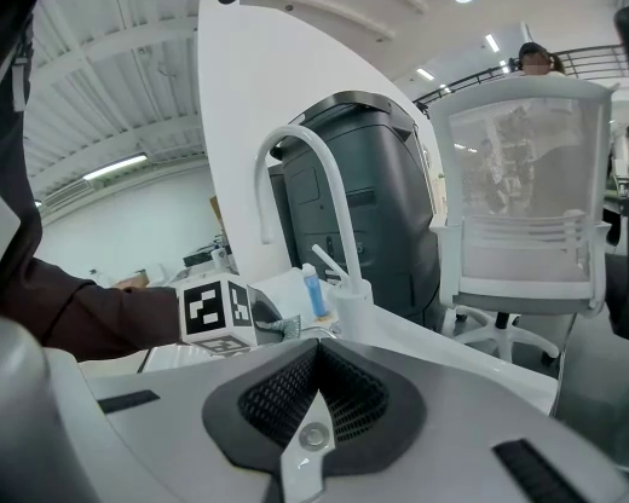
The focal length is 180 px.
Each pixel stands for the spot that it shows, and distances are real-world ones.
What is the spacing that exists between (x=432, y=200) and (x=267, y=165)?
73.9cm

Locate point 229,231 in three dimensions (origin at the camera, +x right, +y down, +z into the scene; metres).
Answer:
(-0.375, -0.088, 0.764)

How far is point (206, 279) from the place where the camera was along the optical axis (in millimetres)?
184

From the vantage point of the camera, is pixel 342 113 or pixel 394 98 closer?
pixel 342 113

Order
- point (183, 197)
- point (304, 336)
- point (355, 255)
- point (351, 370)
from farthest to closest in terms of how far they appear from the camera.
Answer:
point (183, 197) > point (304, 336) > point (355, 255) > point (351, 370)

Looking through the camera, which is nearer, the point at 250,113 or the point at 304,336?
the point at 304,336

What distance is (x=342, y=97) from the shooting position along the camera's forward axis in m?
0.424

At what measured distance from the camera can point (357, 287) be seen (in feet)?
0.728

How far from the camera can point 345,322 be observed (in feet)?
0.786

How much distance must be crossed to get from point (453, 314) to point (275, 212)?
3.464 ft

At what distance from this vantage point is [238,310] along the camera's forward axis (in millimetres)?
189

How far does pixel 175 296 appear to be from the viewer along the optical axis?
0.198 metres

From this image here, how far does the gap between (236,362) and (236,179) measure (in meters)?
0.817

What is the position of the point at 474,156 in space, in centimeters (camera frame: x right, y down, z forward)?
(36.0, -21.5, 30.3)

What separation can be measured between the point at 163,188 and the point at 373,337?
14.385 ft

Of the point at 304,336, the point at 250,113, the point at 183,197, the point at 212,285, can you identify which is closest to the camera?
the point at 212,285

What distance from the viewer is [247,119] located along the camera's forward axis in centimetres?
72.4

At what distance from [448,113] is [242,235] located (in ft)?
2.686

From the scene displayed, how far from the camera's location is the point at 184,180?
314.9 cm

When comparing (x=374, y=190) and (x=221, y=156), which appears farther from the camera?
(x=221, y=156)

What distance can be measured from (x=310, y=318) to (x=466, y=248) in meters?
0.443

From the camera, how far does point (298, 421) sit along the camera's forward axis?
0.266 ft

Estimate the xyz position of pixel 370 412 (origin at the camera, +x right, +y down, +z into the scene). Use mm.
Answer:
(23, 69, 61)
